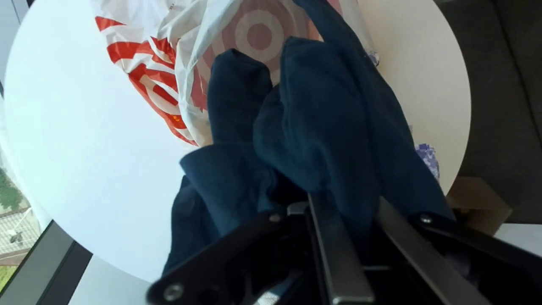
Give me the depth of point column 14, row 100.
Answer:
59.0 centimetres.
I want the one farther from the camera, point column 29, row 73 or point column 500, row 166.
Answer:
Point column 500, row 166.
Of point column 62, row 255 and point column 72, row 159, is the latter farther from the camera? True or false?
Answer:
False.
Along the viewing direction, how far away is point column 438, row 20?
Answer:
53.9 centimetres.
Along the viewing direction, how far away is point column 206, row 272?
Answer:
8.5 centimetres.
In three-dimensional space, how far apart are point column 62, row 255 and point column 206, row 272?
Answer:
182.1 centimetres.
